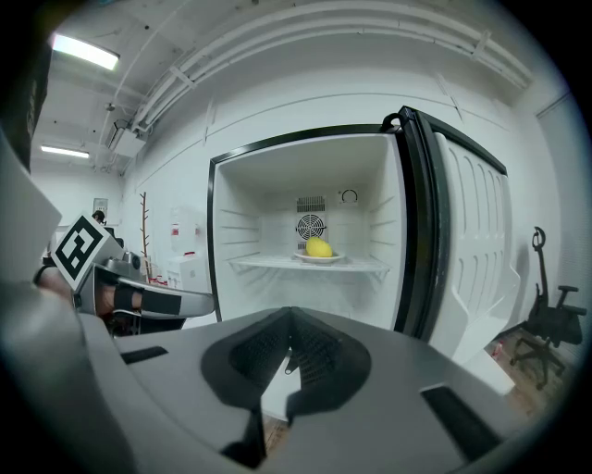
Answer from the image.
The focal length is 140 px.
(1) Depth estimate for point 177,255, please.
[A] 108.9 centimetres
[B] 57.0 centimetres
[C] 397.8 centimetres
[D] 208.1 centimetres
Solution: A
(2) How far off is point 270,113 from whoever took this picture?
[A] 93.6 centimetres
[B] 163.6 centimetres
[C] 53.6 centimetres
[D] 30.6 centimetres
Solution: A
(3) Point 263,246 closer than 70 centimetres to the lens?
[A] No
[B] Yes
Solution: B
(4) the depth at point 207,160?
[A] 26.6 centimetres
[B] 113.6 centimetres
[C] 55.0 centimetres
Solution: B
(5) Work out how much farther point 314,294 lies from the camera than point 383,132 does.
[A] 12.4 centimetres
[B] 108.1 centimetres
[C] 52.5 centimetres
[D] 25.5 centimetres
Solution: D
